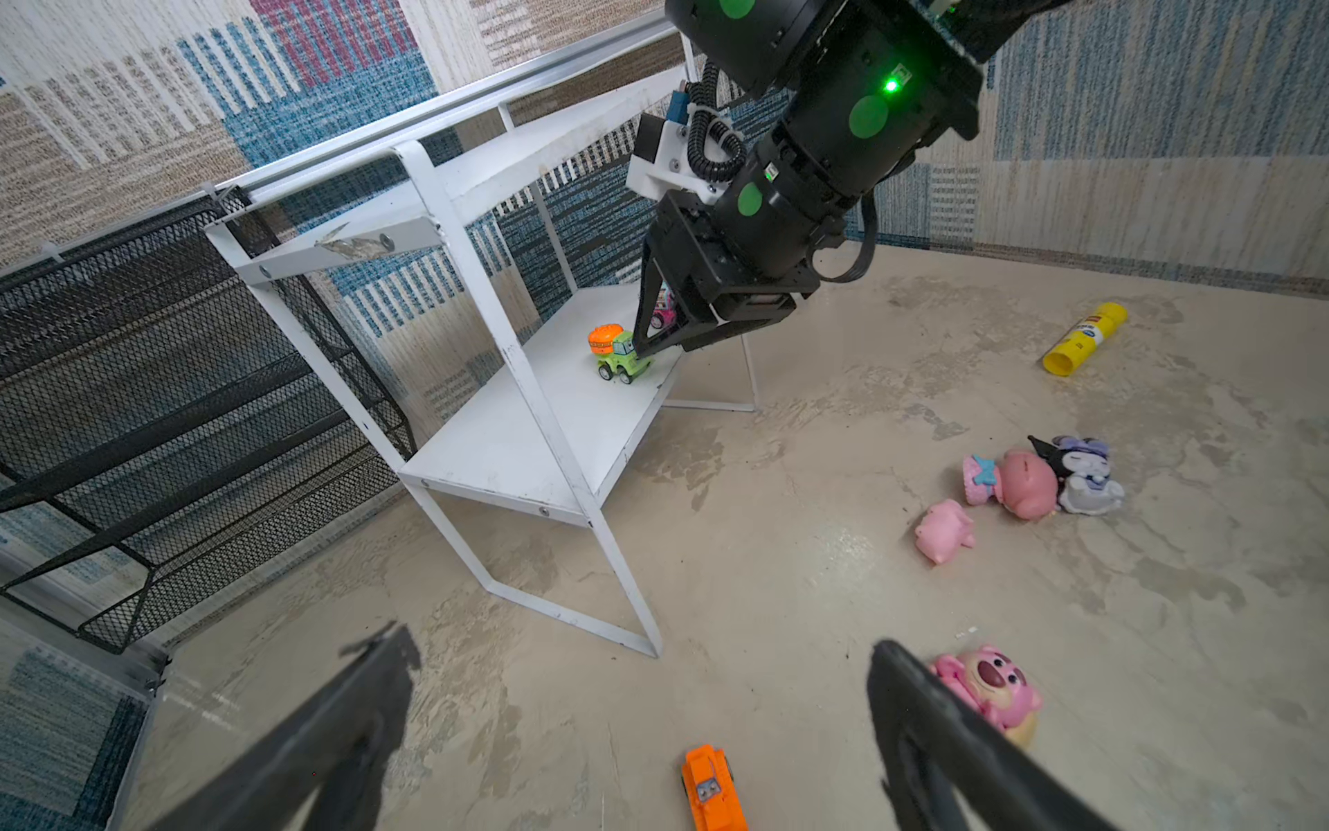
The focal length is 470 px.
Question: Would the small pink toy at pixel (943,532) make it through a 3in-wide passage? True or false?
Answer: true

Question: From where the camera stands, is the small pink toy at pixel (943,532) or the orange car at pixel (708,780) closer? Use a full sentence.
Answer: When the small pink toy at pixel (943,532) and the orange car at pixel (708,780) are compared by distance to the camera, the closer is the orange car.

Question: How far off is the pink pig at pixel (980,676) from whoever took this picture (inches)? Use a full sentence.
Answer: The distance from the camera to the pink pig at pixel (980,676) is 10.5in.

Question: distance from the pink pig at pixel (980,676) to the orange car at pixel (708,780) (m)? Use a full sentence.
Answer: In the real scene, the pink pig at pixel (980,676) and the orange car at pixel (708,780) are separated by 0.168m, point to point.

